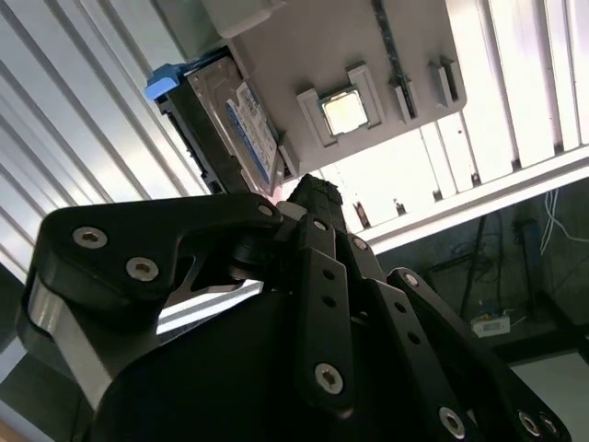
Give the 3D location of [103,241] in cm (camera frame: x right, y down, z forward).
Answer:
(-4.0, 0.5, 7.6)

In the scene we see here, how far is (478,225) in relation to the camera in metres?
1.35

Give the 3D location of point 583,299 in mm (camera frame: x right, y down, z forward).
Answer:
(1238, 348, 1539)

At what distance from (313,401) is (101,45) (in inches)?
14.04

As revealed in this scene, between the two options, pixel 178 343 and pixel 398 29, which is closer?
pixel 178 343

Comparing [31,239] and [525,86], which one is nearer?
[525,86]

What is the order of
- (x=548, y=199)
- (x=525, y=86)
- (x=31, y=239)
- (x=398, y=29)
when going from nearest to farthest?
(x=398, y=29) → (x=525, y=86) → (x=31, y=239) → (x=548, y=199)

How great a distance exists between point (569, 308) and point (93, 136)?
189.7 cm

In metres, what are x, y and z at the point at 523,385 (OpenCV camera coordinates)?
(0.060, 0.044, 0.094)

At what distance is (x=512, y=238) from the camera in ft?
4.50

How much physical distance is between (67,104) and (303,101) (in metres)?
0.22

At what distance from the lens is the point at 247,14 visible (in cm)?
17.4

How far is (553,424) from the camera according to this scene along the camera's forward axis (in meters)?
0.08

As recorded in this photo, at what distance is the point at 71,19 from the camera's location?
1.004ft

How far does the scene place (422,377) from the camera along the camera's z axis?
2.98 inches

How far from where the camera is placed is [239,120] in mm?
234

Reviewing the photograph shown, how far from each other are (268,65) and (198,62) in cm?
10.2

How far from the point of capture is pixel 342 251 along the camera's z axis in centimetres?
12.8

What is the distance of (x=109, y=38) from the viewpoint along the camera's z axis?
31.3cm

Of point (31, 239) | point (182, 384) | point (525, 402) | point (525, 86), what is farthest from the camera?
point (31, 239)

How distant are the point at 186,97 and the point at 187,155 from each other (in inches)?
7.38

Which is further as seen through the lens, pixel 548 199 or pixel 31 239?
pixel 548 199

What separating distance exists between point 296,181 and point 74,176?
23.3 cm
